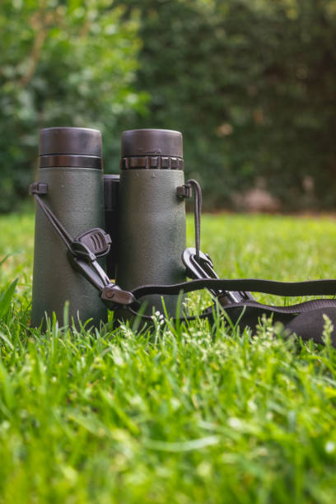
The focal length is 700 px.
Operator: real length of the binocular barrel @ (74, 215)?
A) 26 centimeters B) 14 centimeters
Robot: B
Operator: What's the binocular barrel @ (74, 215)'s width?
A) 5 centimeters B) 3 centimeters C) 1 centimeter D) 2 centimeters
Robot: A
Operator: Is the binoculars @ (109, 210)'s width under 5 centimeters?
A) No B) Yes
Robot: A
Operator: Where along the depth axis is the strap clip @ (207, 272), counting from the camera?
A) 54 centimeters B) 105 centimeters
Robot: A
